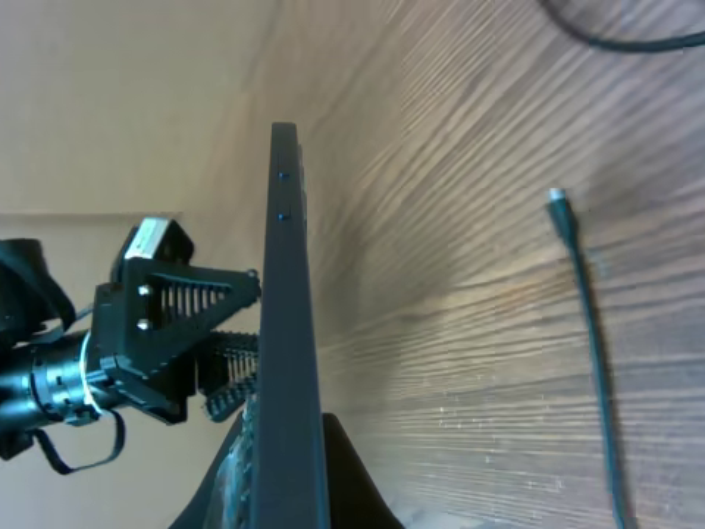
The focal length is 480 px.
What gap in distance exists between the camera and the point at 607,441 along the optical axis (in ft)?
0.879

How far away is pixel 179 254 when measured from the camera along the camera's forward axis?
0.342 metres

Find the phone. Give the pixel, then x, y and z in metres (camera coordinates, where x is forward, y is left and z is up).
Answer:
[288,324], at (0.083, 0.011, -0.010)

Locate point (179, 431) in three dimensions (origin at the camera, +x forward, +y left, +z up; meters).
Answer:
(0.928, 0.347, -0.336)

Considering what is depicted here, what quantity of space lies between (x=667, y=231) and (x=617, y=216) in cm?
2.3

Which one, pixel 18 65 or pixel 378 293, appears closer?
pixel 378 293

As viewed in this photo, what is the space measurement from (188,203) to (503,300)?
2.494ft

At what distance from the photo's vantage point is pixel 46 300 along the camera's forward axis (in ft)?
0.980

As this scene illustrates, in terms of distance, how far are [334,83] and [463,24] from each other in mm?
161

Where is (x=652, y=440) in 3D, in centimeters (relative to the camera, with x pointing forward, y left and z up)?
(25.0, -14.7, -8.7)

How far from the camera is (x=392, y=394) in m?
0.425

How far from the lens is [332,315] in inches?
19.60

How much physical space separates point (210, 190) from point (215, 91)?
196mm

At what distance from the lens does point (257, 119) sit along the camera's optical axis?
61.1 cm

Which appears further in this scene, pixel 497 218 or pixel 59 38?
pixel 59 38

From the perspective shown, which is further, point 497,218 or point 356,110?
point 356,110

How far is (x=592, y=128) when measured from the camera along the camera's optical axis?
25.9 cm

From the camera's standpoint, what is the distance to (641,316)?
0.816 feet
